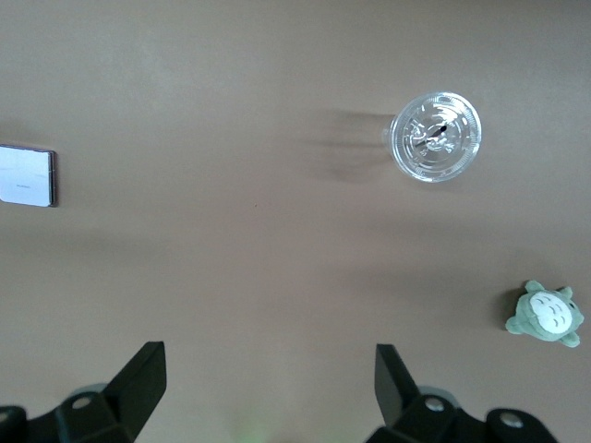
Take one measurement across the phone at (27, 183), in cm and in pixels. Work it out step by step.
Actual size ~ 8.7 cm
Opposite edges: (27, 205), (29, 148)
Apparent size = sqrt((29 - 27)**2 + (205 - 148)**2) = 57 px
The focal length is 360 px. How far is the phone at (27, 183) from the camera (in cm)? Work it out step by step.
Depth = focal length * actual size / apparent size = 360 * 8.7 / 57 = 54.9 cm
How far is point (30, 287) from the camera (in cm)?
59.4
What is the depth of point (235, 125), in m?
0.53
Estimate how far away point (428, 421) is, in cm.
9.7
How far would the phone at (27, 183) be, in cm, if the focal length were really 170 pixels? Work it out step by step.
Depth = focal length * actual size / apparent size = 170 * 8.7 / 57 = 25.9 cm
